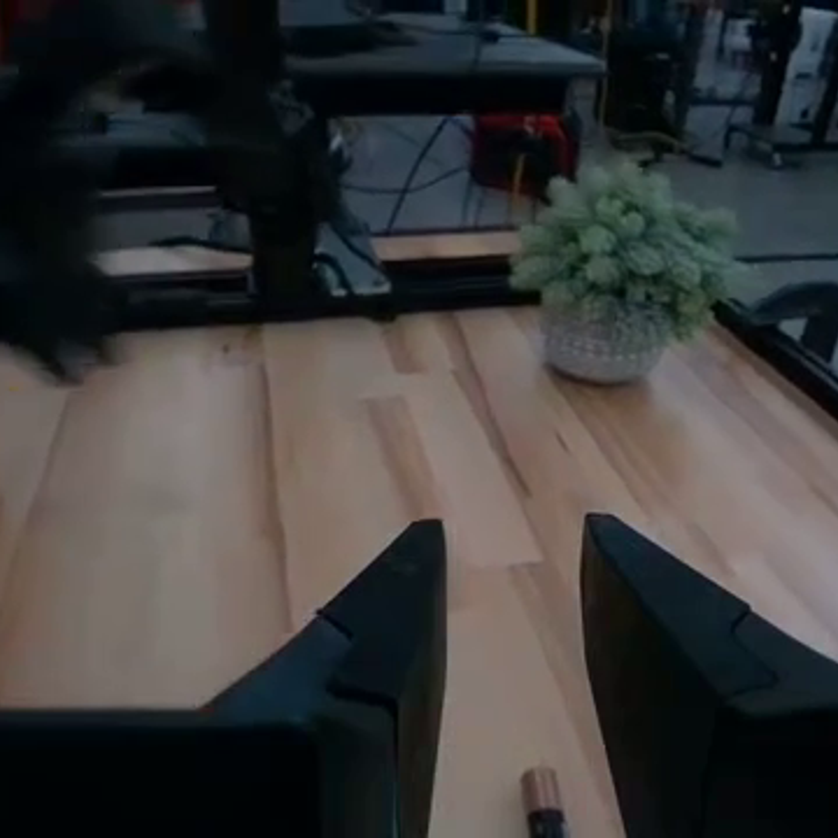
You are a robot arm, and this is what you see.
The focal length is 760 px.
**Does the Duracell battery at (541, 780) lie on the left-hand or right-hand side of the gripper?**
Right

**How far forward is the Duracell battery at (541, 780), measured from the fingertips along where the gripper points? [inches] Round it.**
About 5 in

